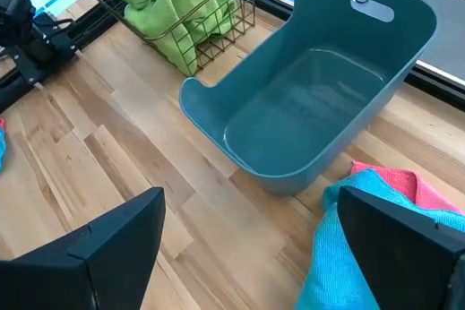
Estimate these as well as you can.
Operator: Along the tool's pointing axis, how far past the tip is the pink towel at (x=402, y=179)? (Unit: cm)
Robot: 21.9 cm
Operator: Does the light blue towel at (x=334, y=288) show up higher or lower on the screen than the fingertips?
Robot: Lower
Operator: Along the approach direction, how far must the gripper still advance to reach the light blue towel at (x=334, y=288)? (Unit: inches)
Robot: 4.6 in
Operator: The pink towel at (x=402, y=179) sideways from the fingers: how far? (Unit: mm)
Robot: Right 199 mm
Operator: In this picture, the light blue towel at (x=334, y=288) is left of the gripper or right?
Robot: Right
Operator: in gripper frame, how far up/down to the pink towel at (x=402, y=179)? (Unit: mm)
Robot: Down 102 mm
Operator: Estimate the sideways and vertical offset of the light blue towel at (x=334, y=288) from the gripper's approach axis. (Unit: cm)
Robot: Right 9.1 cm and down 16.8 cm
